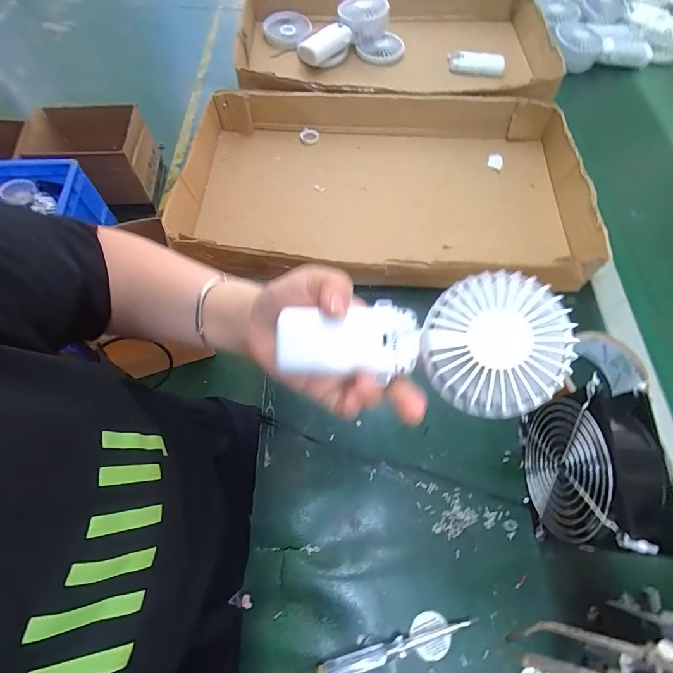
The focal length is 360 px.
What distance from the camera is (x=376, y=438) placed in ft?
1.25

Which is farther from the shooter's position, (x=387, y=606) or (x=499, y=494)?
(x=499, y=494)

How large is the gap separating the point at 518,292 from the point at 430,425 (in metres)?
0.22

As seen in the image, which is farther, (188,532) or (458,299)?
(188,532)

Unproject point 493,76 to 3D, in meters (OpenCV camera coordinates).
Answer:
(0.275, -0.456, 0.629)

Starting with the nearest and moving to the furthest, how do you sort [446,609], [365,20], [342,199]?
[446,609]
[342,199]
[365,20]

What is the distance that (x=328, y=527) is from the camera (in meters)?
0.34

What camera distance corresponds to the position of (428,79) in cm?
64.0

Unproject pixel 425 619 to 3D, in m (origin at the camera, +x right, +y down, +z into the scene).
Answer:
(0.077, 0.247, 0.312)

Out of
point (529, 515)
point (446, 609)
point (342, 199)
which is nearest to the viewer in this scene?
point (446, 609)

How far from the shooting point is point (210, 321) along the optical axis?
30.2 cm

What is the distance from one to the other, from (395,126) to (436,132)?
6.6 centimetres

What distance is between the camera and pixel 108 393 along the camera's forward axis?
24.1 cm

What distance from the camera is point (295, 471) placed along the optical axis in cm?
36.5

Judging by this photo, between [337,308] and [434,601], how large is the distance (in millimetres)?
281

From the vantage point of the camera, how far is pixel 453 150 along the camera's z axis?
55.0 centimetres

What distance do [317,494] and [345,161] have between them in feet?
1.50

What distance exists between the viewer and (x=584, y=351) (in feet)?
1.31

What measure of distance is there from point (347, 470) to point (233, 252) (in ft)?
0.90

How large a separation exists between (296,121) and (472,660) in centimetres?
67.3

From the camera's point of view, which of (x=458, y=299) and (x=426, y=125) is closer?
(x=458, y=299)

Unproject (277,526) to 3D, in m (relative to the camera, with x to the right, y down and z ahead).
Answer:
(-0.057, 0.183, 0.344)

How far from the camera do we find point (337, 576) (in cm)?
32.6
